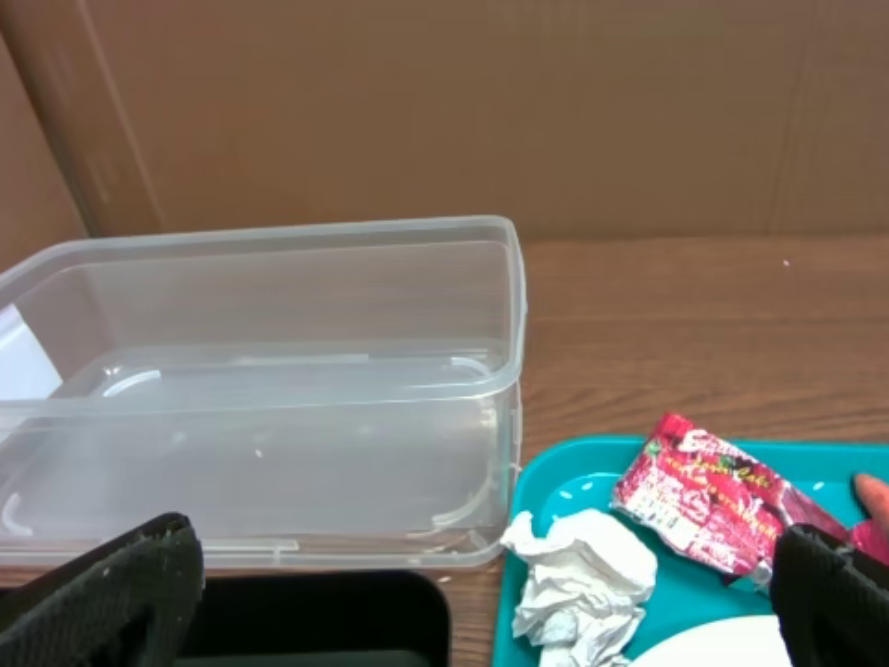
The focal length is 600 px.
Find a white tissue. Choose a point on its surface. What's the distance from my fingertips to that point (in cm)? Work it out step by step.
Where the fingertips would meet: at (482, 548), depth ≈ 9.5 cm
White tissue: at (591, 564), depth ≈ 24.5 cm
Ahead = object depth − fingertip depth = 24.5 − 9.5 = 15.0 cm
Right of the fingertips ≈ 4.3 cm
Down from the fingertips ≈ 6.0 cm
Straight-line distance = √(ahead² + right² + down²) = √(15.0² + 4.3² + 6.0²) = 16.7 cm
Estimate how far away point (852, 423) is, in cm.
35.7
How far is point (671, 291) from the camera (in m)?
0.508
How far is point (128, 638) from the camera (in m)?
0.080
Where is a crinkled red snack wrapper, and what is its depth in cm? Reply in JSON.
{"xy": [699, 490], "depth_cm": 29.2}
